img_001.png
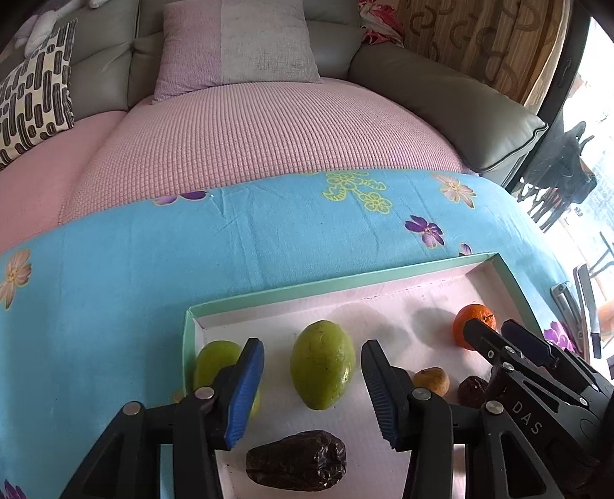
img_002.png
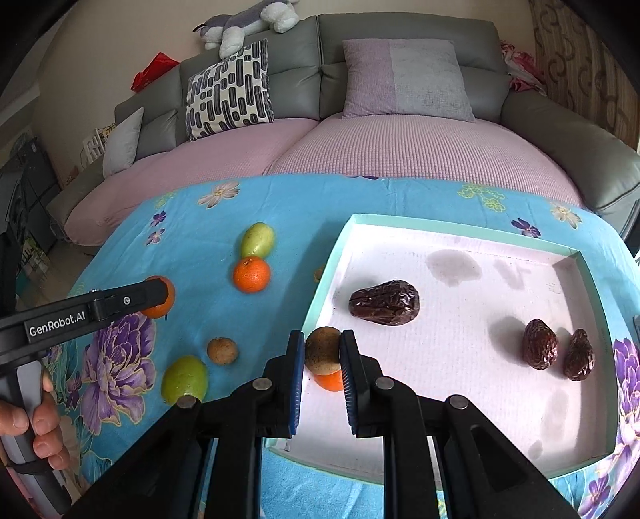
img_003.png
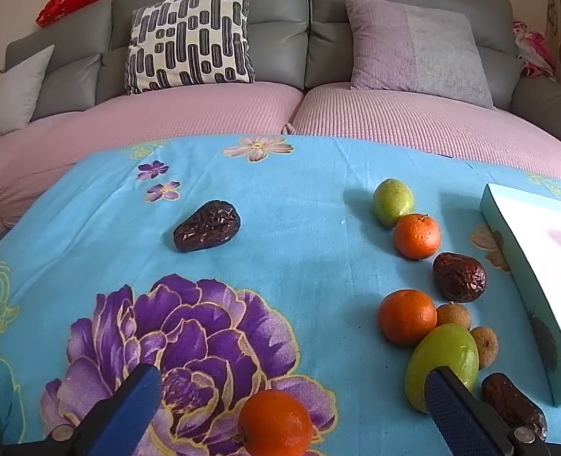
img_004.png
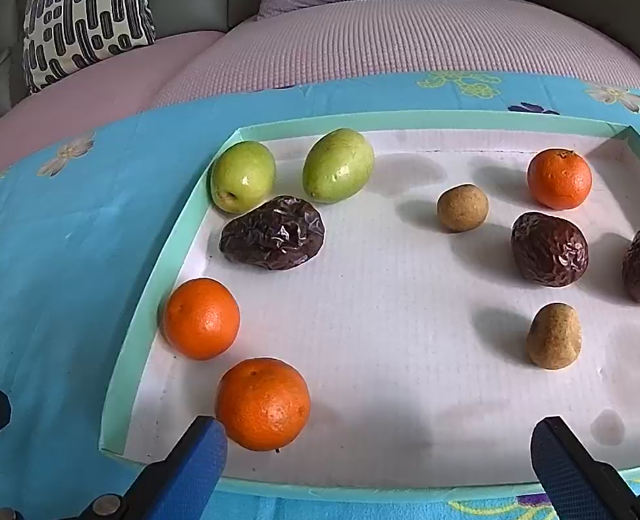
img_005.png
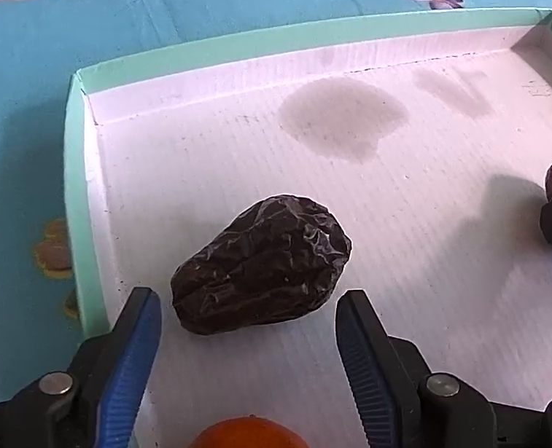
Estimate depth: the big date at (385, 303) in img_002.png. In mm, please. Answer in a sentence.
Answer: I'd estimate 176 mm.
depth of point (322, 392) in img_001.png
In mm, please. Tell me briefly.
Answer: Roughly 119 mm.
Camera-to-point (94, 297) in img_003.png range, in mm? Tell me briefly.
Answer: About 196 mm.
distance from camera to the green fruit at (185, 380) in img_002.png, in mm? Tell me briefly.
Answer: About 157 mm.
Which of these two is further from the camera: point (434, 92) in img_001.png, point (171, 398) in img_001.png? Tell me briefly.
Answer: Looks like point (434, 92) in img_001.png.
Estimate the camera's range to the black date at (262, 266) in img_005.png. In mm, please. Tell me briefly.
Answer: 123 mm.
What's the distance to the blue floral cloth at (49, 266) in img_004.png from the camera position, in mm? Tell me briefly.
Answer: Roughly 263 mm from the viewpoint.
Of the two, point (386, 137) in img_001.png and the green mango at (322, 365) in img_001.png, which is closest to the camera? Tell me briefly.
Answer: The green mango at (322, 365) in img_001.png.
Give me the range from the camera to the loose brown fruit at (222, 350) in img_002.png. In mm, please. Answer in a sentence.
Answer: The depth is 184 mm.
